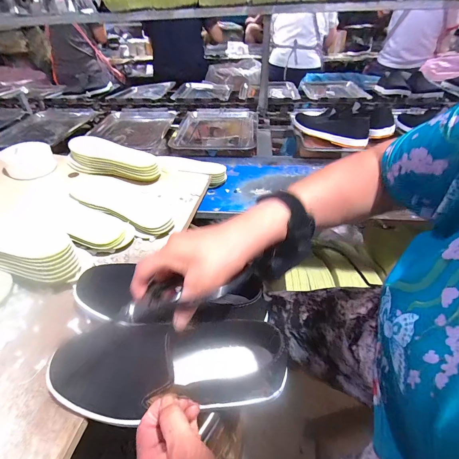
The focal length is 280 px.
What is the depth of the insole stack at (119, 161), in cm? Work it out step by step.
Edges: (69, 151), (159, 167)
Physical size: about 22.4 cm
Size in pixels = sqrt((159 - 69)^2 + (167 - 151)^2) = 91 px
Distance = focal length * physical size / size in pixels = 280 * 22.4 / 91 = 68.9 cm
